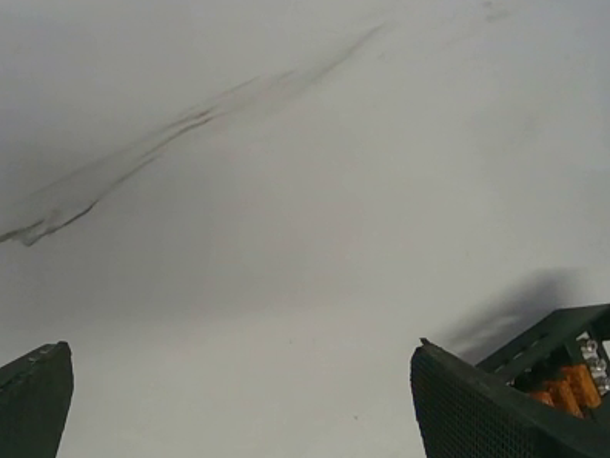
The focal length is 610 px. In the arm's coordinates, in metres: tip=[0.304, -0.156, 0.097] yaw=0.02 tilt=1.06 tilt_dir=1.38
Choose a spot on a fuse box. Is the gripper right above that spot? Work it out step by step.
Fuse box: at (570, 367)
Spot straight below the gripper: (141, 356)
Error right in the picture: about 0.184 m
Error up in the picture: about -0.005 m
Picture right, in the arm's axes = (cos(yaw), sin(yaw)) = (cos(0.02), sin(0.02)) = (1.000, 0.020)
Picture up, in the arm's axes = (-sin(yaw), cos(yaw)) = (-0.020, 1.000)
Move = error right * picture right + error up * picture up = 0.184 * (1.000, 0.020) + (-0.005) * (-0.020, 1.000) = (0.184, -0.001) m
New position = tip + move = (0.304, -0.156) + (0.184, -0.001) = (0.488, -0.157) m
Distance to move = sqrt(0.184^2 + (-0.001)^2) = 0.184 m
Lined up (within 0.02 m)? 0.184 >= 0.02, so no
